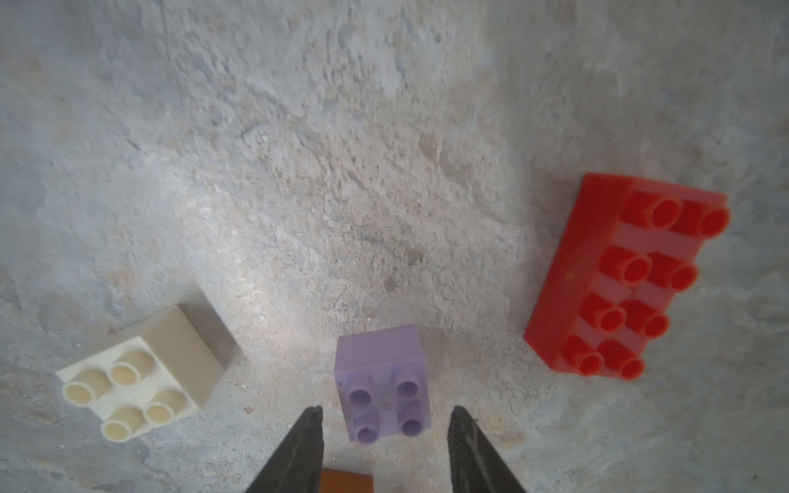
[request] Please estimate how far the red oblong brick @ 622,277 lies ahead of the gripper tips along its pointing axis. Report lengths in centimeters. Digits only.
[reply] 1.2
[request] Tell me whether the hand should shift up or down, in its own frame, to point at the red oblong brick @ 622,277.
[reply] up
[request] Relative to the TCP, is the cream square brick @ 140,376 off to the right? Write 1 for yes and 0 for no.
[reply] 0
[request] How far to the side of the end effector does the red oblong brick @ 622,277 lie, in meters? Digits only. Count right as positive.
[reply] 0.074
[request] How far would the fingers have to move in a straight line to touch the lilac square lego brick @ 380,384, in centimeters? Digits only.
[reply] 1.1
